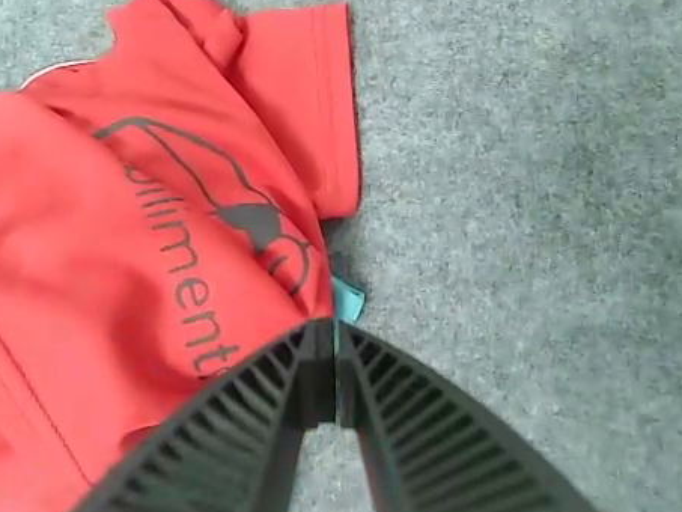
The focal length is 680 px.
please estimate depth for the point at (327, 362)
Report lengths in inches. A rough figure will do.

5 inches

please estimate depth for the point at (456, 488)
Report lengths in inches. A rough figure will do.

4 inches

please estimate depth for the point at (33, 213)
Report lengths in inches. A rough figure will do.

9 inches

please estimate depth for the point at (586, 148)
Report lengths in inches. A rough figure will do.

11 inches

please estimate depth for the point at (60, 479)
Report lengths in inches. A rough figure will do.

9 inches

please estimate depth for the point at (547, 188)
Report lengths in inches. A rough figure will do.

11 inches

